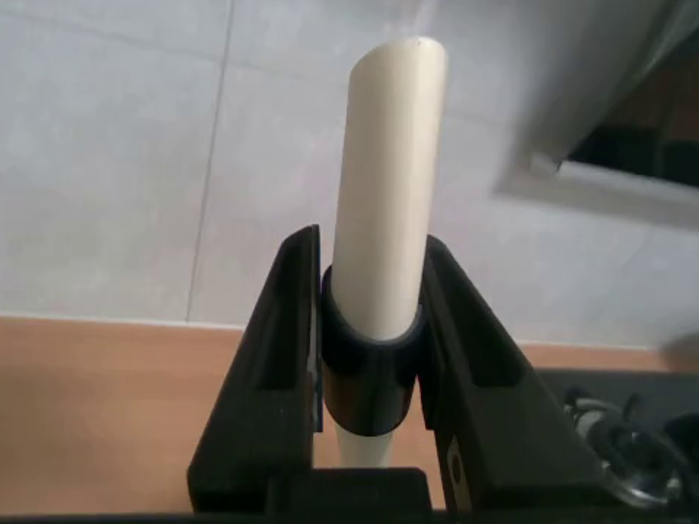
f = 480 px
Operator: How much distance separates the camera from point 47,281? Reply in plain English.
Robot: Close to 64.6 cm.
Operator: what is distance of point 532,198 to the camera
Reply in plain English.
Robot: It's roughly 72.9 cm from the lens.
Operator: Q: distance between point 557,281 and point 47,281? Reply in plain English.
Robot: ~81.0 cm
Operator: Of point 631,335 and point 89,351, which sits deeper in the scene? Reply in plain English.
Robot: Point 631,335.
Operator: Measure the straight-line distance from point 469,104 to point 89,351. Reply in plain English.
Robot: Roughly 58.7 cm in a straight line.
